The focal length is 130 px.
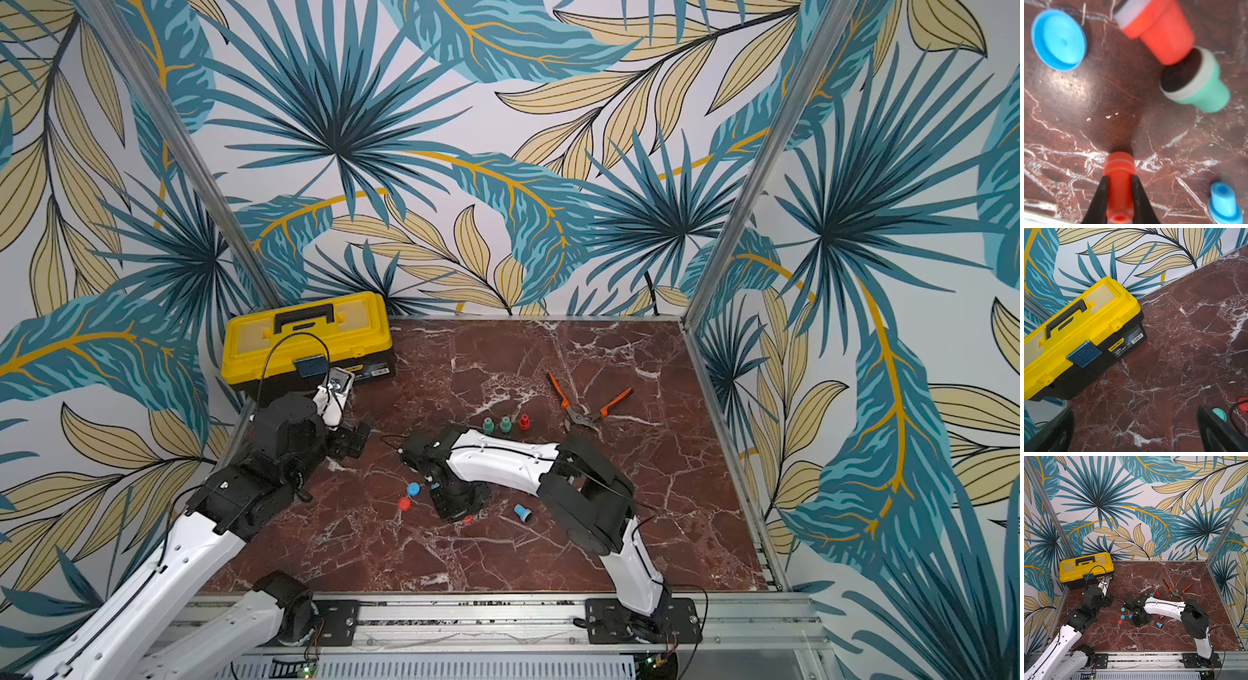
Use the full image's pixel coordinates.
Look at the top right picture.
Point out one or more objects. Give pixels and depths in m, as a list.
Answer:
- table [1059, 116]: 0.088 m
- red stamp [1119, 164]: 0.091 m

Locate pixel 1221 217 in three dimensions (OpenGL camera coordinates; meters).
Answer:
(0.081, -0.094, -0.134)

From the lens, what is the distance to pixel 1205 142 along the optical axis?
0.114 meters

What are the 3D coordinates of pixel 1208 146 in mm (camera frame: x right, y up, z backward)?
(60, -27, -117)

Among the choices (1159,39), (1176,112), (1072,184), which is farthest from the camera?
(1072,184)

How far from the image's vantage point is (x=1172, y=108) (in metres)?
0.095

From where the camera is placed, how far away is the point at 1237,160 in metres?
0.129

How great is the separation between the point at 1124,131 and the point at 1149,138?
0.021m

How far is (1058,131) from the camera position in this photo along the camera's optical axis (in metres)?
0.094

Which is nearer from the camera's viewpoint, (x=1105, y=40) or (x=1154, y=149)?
(x=1105, y=40)

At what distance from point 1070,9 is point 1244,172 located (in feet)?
0.618

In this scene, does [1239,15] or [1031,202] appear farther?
[1031,202]

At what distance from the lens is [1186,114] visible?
0.099 metres

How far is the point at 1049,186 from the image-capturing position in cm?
12.6

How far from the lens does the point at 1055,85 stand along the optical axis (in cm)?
7.7

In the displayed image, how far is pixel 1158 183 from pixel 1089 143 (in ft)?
0.278

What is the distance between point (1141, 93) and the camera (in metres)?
0.087

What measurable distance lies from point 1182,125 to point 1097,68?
7.4 centimetres
